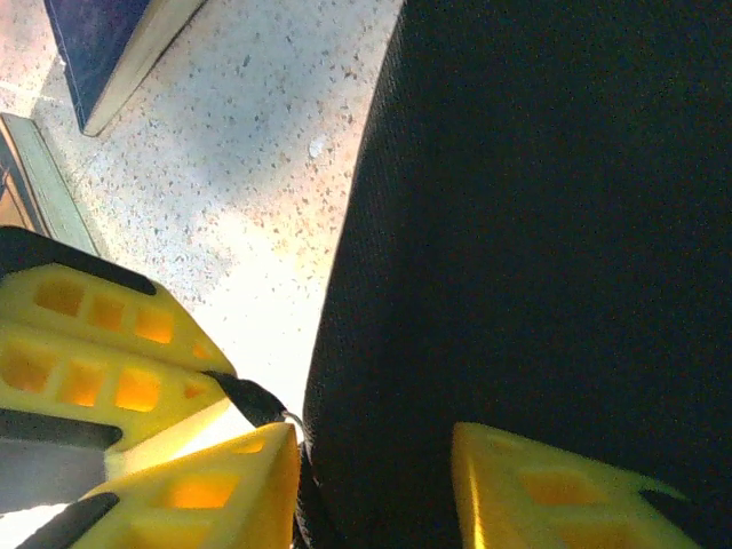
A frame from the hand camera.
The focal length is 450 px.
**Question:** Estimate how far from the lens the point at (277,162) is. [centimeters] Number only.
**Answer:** 20.3

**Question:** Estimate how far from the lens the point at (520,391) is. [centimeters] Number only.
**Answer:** 10.3

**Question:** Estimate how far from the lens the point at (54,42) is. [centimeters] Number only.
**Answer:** 31.1

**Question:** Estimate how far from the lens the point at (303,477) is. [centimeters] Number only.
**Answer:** 10.4

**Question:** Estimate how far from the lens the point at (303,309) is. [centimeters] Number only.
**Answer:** 19.5

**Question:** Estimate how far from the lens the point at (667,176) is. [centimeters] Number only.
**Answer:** 10.2

